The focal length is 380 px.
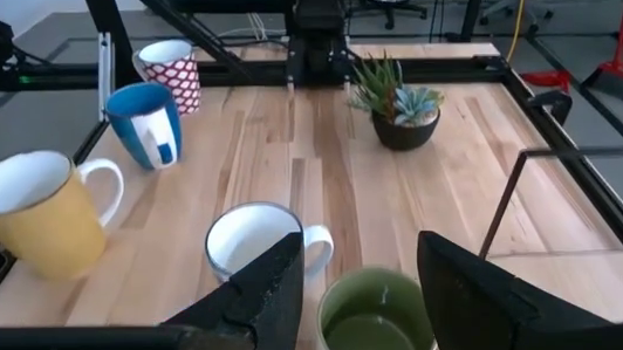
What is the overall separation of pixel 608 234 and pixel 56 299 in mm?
647

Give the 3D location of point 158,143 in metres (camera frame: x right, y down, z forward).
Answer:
(-0.201, -0.041, 0.507)

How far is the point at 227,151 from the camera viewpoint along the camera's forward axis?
59.4 centimetres

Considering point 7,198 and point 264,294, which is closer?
point 264,294

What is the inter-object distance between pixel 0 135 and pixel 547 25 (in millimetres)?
3953

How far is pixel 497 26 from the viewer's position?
3088mm

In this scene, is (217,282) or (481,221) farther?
(481,221)

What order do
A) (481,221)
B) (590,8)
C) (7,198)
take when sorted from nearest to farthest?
1. (7,198)
2. (481,221)
3. (590,8)

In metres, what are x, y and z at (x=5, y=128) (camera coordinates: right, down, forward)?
(-1.619, -0.247, 2.061)

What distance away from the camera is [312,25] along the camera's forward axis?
2.126 ft

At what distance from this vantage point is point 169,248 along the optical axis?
457 mm

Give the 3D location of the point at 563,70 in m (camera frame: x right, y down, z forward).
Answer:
(1.760, -0.727, 2.565)

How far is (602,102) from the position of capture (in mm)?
2254

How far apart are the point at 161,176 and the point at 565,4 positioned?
4307mm

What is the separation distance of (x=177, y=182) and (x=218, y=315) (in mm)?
514

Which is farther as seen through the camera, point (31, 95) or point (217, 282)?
point (31, 95)

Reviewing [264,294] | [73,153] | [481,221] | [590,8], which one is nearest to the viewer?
[264,294]

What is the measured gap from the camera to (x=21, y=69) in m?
0.745

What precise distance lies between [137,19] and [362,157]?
2895 mm

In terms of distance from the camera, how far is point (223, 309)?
0.204 feet

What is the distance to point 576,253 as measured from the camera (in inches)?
14.95

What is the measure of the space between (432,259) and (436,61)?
0.766 m

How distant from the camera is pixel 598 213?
47.9 centimetres
